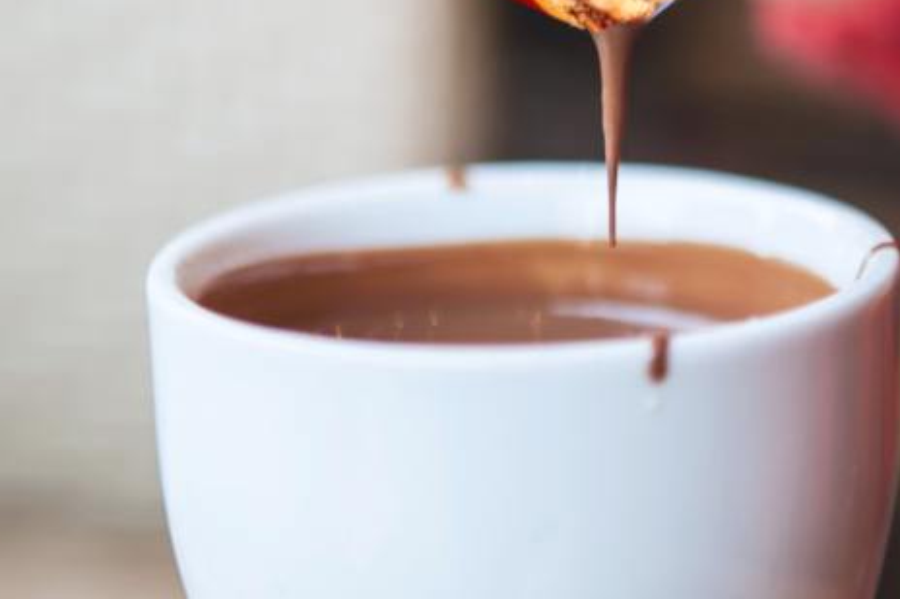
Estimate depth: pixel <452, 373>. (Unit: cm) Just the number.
26.3
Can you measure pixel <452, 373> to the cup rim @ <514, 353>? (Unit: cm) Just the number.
0.7
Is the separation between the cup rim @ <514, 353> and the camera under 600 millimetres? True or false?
True
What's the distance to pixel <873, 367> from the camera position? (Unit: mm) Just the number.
281
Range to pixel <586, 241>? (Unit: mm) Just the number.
339
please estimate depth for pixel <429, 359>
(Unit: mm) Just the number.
264
